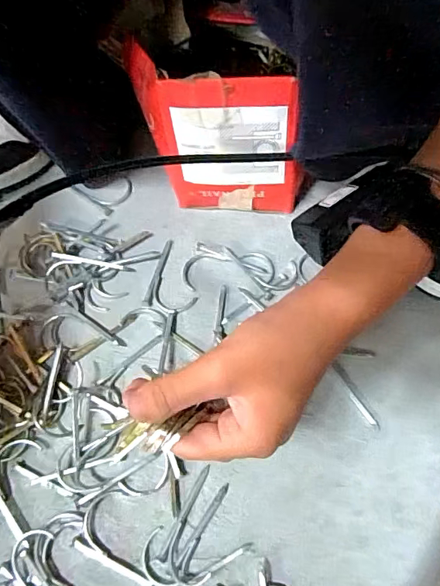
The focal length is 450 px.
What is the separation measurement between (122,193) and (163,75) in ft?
0.457

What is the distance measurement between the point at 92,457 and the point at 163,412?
139mm

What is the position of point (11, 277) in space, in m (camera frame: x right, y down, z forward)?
(-0.180, -0.013, 0.398)

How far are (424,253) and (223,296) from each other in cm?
18.7

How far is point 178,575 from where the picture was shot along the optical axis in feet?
0.926

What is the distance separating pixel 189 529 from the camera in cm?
29.8

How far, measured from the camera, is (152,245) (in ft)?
1.329

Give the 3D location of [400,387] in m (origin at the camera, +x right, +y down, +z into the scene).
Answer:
(0.138, 0.072, 0.332)

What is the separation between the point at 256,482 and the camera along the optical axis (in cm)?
31.1

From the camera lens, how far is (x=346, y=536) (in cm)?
29.1

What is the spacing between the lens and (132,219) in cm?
42.4

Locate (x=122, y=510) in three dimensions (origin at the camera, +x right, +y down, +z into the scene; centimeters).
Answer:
(-6.8, 15.2, 31.0)

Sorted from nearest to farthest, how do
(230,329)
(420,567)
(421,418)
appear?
1. (420,567)
2. (421,418)
3. (230,329)

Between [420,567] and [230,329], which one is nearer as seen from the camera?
[420,567]

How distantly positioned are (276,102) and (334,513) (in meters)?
0.288

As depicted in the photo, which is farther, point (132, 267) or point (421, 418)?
point (132, 267)

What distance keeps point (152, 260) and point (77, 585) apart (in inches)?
9.74

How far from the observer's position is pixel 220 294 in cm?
37.6

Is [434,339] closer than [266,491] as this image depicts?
No

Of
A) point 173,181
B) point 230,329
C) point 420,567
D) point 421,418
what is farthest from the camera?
point 173,181

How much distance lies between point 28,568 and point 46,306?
0.631ft

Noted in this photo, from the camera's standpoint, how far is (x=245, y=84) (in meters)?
0.311

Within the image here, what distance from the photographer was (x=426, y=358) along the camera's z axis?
0.341 m
